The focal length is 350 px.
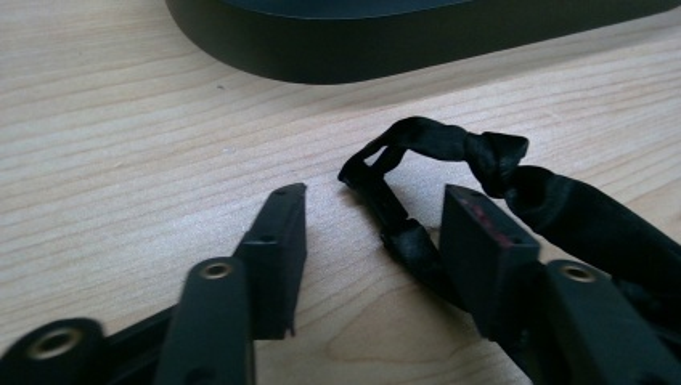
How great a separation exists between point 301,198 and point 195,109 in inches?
2.74

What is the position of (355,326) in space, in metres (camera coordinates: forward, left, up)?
(0.099, -0.005, -0.038)

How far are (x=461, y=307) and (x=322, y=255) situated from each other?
1.70 inches

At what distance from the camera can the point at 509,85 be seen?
143 millimetres

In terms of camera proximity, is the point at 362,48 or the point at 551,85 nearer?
the point at 362,48

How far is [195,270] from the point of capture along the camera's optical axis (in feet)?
0.211

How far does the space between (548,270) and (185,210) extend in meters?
0.101

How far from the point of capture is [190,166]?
120mm

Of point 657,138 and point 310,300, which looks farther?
point 657,138

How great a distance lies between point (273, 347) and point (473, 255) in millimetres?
59

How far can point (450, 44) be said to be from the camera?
136 millimetres

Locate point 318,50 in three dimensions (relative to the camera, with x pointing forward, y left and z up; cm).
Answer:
(12.3, 0.7, 5.0)

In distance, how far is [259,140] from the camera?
126 millimetres

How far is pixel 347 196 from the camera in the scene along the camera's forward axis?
11.7 cm

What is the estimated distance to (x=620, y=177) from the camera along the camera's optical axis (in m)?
0.125

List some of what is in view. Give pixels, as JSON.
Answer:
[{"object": "bow tie", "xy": [489, 156]}]

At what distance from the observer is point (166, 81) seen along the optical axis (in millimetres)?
137

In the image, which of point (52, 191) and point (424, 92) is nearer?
point (52, 191)
